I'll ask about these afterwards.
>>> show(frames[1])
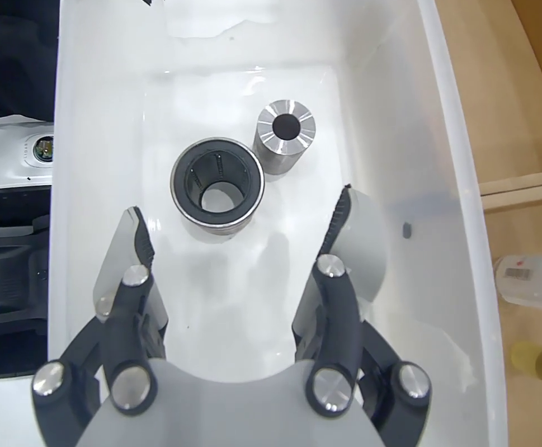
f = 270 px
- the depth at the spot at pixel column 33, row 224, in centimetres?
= 48.5
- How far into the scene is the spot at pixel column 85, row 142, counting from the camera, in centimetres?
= 12.8
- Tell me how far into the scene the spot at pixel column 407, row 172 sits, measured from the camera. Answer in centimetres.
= 16.3
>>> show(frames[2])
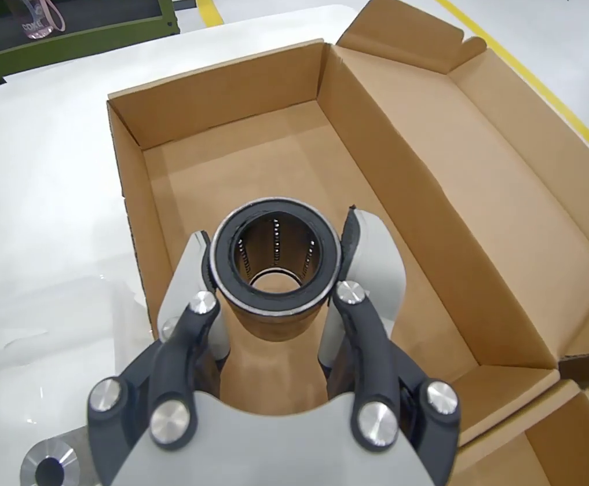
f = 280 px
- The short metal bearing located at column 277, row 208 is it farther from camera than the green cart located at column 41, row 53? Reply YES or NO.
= NO
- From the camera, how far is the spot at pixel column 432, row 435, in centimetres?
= 6.3
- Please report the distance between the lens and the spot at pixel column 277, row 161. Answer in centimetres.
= 27.7
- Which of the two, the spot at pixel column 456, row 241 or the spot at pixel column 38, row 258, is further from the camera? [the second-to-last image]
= spot at pixel column 38, row 258
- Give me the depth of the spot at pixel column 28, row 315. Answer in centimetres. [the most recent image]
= 21.8
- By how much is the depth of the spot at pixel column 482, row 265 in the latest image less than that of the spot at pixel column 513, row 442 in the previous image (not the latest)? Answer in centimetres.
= 3.6
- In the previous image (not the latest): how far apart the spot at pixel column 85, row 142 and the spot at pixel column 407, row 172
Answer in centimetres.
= 18.3
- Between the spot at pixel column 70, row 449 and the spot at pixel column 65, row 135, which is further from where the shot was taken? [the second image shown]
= spot at pixel column 65, row 135
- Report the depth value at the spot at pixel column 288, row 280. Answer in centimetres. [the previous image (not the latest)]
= 21.2
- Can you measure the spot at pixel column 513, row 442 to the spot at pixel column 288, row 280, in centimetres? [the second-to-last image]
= 23.2
